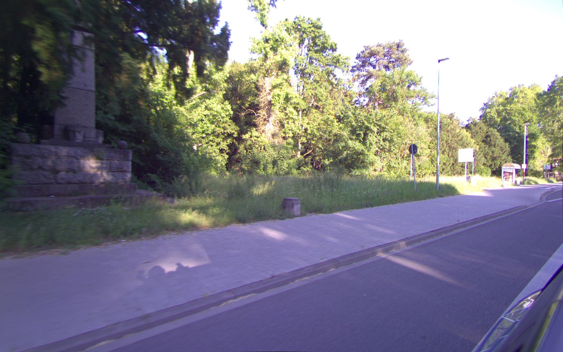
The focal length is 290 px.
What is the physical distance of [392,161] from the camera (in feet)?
108

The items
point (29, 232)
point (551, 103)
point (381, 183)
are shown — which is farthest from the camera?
point (551, 103)

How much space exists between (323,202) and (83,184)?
7.71 meters

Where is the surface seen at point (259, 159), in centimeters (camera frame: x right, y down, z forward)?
(-176, -126, 2866)

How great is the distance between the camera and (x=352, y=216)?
9313 millimetres

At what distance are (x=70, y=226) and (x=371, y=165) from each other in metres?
30.4

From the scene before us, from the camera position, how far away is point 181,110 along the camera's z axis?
1435 centimetres

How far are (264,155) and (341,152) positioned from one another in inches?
418

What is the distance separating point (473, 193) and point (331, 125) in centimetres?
2108

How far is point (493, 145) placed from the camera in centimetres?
7627

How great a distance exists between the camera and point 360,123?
108 ft

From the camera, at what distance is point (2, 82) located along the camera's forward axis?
12.7m

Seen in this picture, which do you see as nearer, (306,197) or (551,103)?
(306,197)

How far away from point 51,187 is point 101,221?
3984 mm

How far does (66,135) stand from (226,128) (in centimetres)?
3200

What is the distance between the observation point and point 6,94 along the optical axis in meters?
10.8

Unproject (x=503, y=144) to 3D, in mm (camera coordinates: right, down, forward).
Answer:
(59073, -7145, 76270)

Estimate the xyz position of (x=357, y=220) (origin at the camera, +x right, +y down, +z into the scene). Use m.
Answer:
(2.31, 1.33, 8.47)

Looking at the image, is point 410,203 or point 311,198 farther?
point 410,203

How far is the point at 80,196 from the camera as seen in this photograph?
8.52 metres

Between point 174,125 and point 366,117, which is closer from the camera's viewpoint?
point 174,125

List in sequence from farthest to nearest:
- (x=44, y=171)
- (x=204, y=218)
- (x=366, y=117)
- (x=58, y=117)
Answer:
(x=366, y=117)
(x=58, y=117)
(x=44, y=171)
(x=204, y=218)

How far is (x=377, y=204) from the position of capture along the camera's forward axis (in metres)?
12.3
